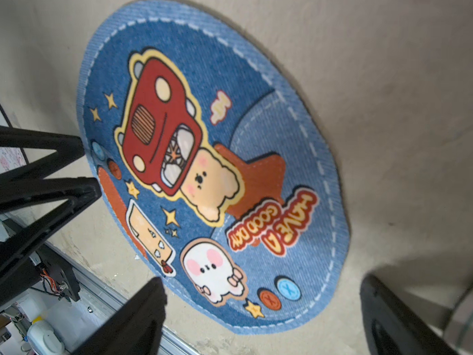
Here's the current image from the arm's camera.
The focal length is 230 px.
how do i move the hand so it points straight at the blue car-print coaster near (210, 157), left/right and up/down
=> Left: 2.6 centimetres and up: 4.2 centimetres
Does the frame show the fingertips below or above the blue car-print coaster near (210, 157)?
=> Below
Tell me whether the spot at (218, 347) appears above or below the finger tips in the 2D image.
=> Below
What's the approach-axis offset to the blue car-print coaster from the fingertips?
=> 3.6 centimetres
